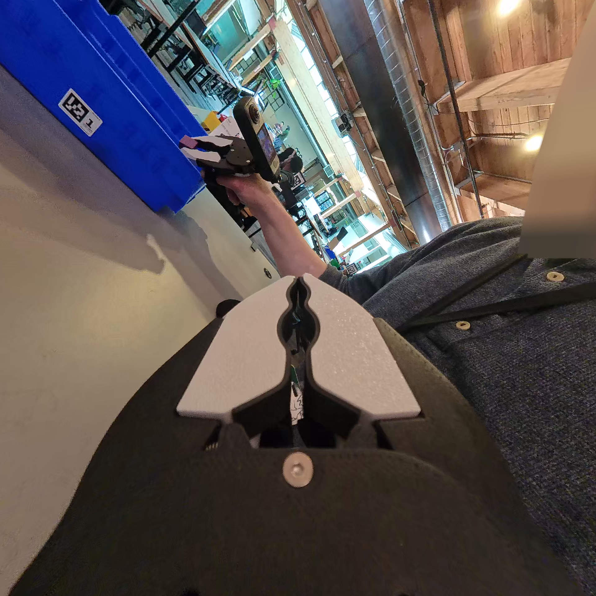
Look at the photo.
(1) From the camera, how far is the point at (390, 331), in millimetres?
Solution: 88 millimetres
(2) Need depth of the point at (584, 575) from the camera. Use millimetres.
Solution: 140 millimetres
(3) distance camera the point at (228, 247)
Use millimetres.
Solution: 575 millimetres
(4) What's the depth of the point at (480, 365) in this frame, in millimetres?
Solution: 237 millimetres
